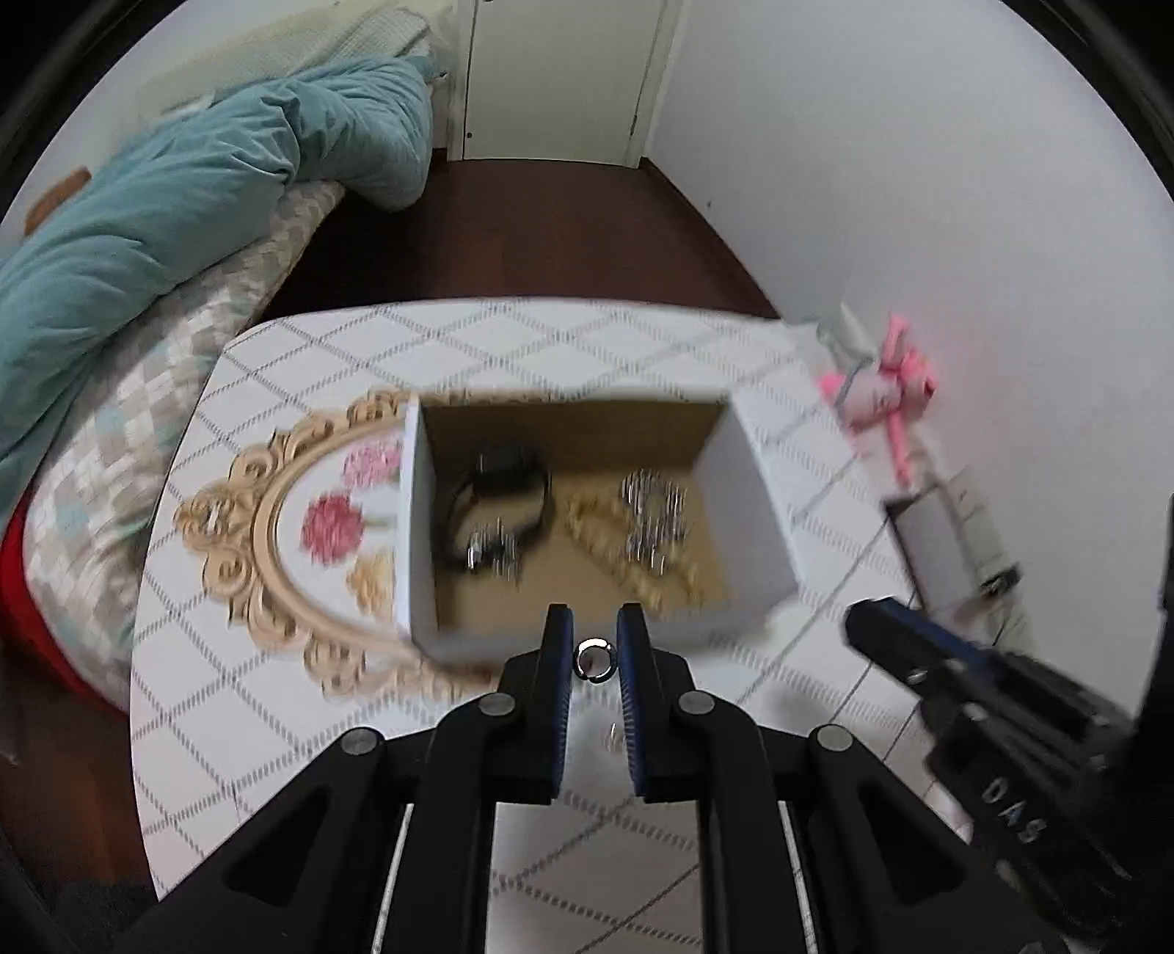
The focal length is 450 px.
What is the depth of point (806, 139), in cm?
78.1
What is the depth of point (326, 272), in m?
1.034
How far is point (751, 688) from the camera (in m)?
0.233
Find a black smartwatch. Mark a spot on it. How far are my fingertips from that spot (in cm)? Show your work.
Where the fingertips would meet: at (590, 616), depth ~ 13.1 cm
Black smartwatch: at (503, 472), depth ~ 24.8 cm
Forward = object depth - fingertip depth = 24.8 - 13.1 = 11.7 cm
Right of the fingertips ~ -4.9 cm
Down from the fingertips ~ -5.0 cm
Total distance = sqrt(forward**2 + right**2 + down**2) = sqrt(11.7**2 + (-4.9)**2 + (-5.0)**2) = 13.6 cm
